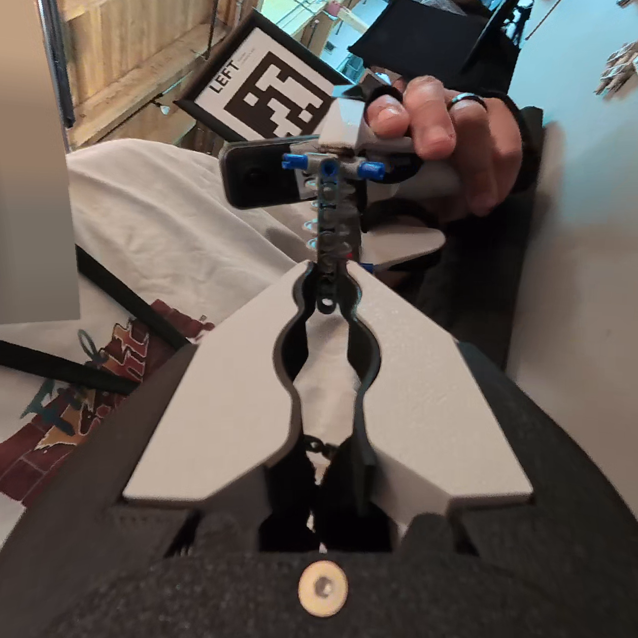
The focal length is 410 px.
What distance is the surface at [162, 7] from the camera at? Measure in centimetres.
Its depth is about 420.3 centimetres.
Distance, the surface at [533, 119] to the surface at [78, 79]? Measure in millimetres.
They're about 4660 millimetres apart.
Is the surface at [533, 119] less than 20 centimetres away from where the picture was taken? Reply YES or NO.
NO
